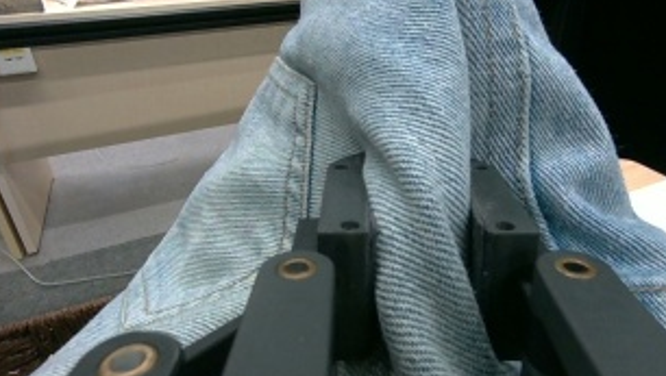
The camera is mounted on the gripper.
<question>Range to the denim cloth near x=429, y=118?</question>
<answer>Close to 8.7 cm.</answer>
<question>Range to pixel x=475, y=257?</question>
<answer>Close to 8.2 cm.</answer>
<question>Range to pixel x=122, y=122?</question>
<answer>Close to 157.0 cm.</answer>
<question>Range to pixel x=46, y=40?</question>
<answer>Close to 98.7 cm.</answer>
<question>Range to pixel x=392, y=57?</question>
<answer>Close to 9.1 cm.</answer>
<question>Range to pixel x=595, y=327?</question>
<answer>Close to 5.8 cm.</answer>
